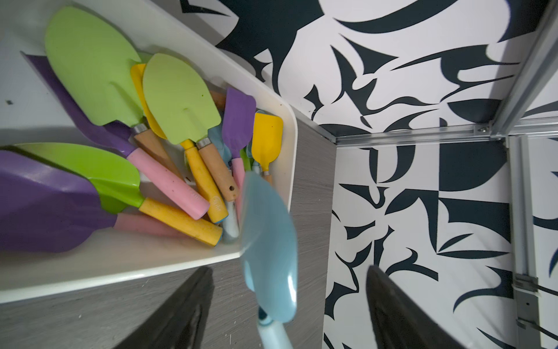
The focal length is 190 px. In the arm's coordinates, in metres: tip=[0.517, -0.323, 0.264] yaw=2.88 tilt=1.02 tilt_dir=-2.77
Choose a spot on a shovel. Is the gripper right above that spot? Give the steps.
Shovel: at (111, 173)
Where the gripper would land: (136, 222)
Gap right in the picture ≈ -0.024 m
Gap up in the picture ≈ 0.052 m
Picture right, in the arm's axes = (cos(yaw), sin(yaw)) = (cos(2.88), sin(2.88)) = (-0.966, 0.259)
Picture up, in the arm's axes = (-sin(yaw), cos(yaw)) = (-0.259, -0.966)
Move = gap right × picture right + gap up × picture up = -0.024 × (-0.966, 0.259) + 0.052 × (-0.259, -0.966) = (0.010, -0.056) m
Goal = tip + move = (0.517, -0.323) + (0.010, -0.056) = (0.527, -0.379) m
Length of the move = √(0.010² + (-0.056)²) = 0.057 m
Lined up (within 0.02 m)? 0.057 ≥ 0.02, so no
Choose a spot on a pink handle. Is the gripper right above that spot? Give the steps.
Pink handle: at (190, 201)
Where the gripper would land: (136, 222)
Gap right in the picture ≈ 0.041 m
Gap up in the picture ≈ 0.021 m
Picture right, in the arm's axes = (cos(yaw), sin(yaw)) = (cos(2.88), sin(2.88)) = (-0.966, 0.259)
Picture up, in the arm's axes = (-sin(yaw), cos(yaw)) = (-0.259, -0.966)
Move = gap right × picture right + gap up × picture up = 0.041 × (-0.966, 0.259) + 0.021 × (-0.259, -0.966) = (-0.045, -0.010) m
Goal = tip + move = (0.517, -0.323) + (-0.045, -0.010) = (0.472, -0.333) m
Length of the move = √((-0.045)² + (-0.010)²) = 0.046 m
Lined up (within 0.02 m)? 0.046 ≥ 0.02, so no
